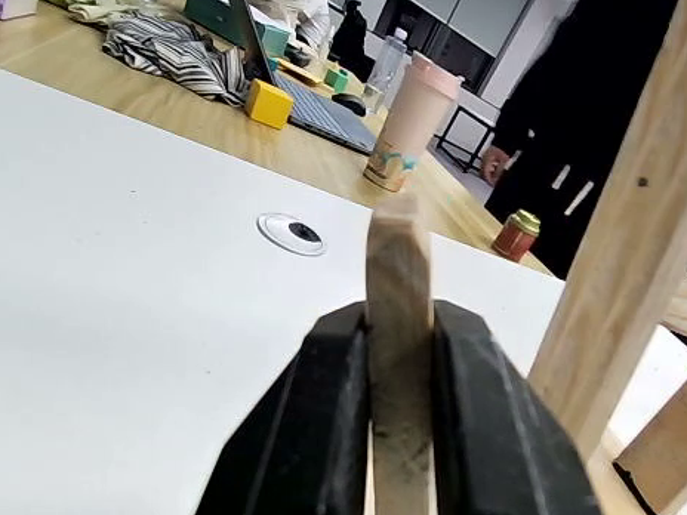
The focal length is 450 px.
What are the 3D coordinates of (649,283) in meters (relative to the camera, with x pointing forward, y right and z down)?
(0.152, 0.110, 0.009)

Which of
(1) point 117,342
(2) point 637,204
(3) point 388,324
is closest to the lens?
(3) point 388,324

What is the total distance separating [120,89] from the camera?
0.538 meters

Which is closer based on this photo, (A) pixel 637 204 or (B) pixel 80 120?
(A) pixel 637 204

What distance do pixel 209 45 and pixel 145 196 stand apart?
21.25 inches

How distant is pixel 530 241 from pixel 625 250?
517 mm

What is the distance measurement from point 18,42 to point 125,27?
17.3cm

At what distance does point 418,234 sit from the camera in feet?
0.251

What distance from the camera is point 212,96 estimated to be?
664 mm

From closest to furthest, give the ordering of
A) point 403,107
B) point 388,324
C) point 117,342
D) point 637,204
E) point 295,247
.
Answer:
point 388,324
point 637,204
point 117,342
point 295,247
point 403,107

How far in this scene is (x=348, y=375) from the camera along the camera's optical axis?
7.2cm

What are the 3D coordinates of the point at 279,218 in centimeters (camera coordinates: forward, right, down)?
(40.7, -5.6, -3.5)

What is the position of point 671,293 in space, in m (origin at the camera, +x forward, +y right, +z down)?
(0.154, 0.120, 0.013)

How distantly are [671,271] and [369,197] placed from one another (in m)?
0.501

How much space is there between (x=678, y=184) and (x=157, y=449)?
0.218 metres

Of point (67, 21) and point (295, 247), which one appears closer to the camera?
point (295, 247)

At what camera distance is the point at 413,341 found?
0.260 feet

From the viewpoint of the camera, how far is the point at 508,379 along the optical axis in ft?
0.215

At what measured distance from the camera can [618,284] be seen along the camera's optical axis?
0.162 m

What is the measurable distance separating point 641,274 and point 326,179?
49.1cm

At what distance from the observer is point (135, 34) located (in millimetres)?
657

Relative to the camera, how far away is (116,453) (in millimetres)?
180

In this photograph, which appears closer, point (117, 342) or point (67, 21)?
point (117, 342)
